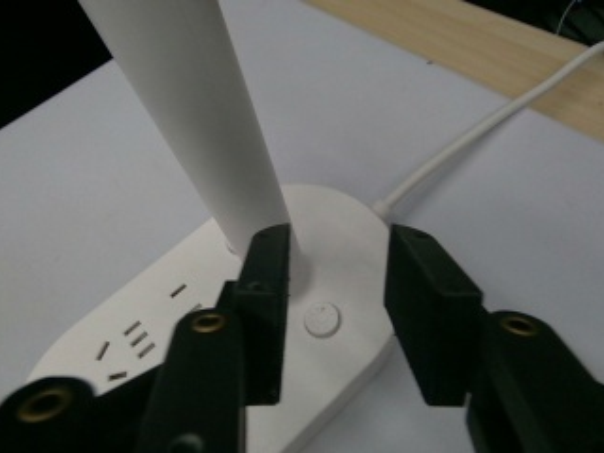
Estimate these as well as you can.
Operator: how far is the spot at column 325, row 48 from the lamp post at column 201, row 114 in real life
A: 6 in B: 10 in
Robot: B
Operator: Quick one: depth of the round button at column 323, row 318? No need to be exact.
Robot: 6 in
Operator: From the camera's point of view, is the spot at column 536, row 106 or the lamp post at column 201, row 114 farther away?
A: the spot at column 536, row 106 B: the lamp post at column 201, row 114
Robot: A
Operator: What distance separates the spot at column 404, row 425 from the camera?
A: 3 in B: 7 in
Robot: B
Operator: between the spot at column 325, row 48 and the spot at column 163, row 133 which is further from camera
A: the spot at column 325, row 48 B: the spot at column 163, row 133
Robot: A
